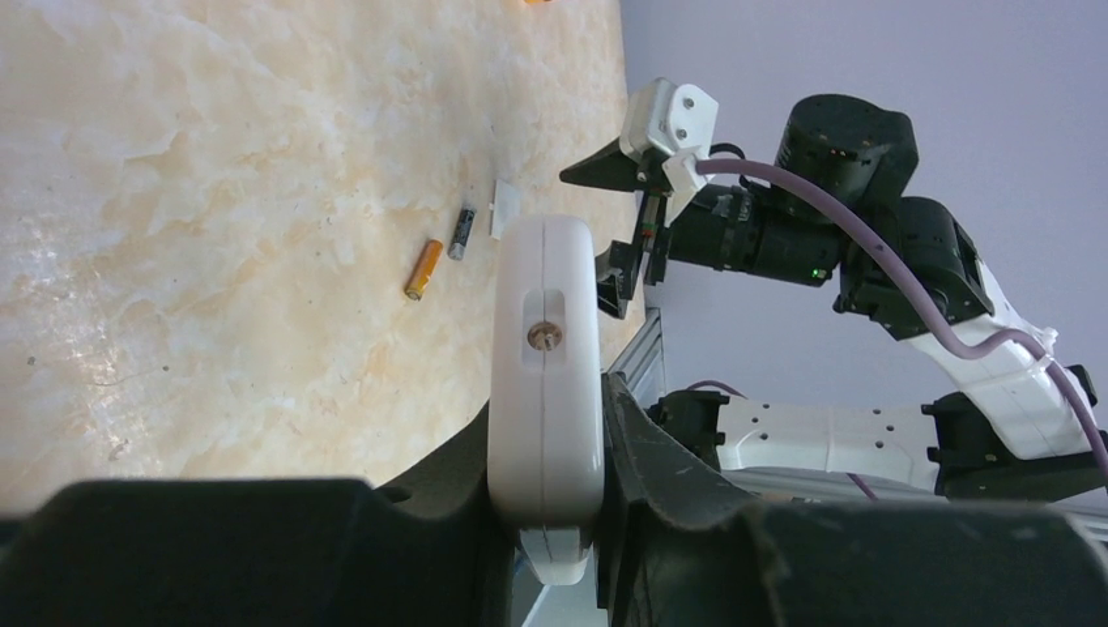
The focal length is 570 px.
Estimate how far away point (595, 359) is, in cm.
8.8
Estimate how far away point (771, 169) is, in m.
0.323
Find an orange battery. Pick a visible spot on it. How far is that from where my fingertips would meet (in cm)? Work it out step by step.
Where the fingertips would meet: pixel (563, 387), depth: about 14.9 cm
Orange battery: pixel (433, 248), depth: about 37.6 cm
Ahead = object depth - fingertip depth = 37.6 - 14.9 = 22.7 cm
Right of the fingertips: about -8.7 cm
Down from the fingertips: about -6.2 cm
Distance = sqrt(ahead^2 + right^2 + down^2) = sqrt(22.7^2 + (-8.7)^2 + (-6.2)^2) = 25.1 cm
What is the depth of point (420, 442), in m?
0.379
